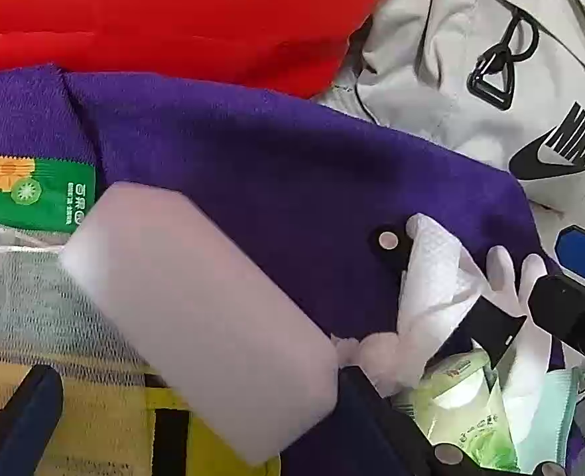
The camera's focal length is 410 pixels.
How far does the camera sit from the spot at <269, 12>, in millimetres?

156 mm

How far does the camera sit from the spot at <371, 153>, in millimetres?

211 mm

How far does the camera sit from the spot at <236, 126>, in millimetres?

182 mm

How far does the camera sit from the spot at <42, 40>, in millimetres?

133 mm

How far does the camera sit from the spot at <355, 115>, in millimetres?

265 mm

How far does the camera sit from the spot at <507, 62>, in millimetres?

207 mm

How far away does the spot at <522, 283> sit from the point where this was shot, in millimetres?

213 mm

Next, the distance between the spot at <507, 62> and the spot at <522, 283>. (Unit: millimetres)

128 mm

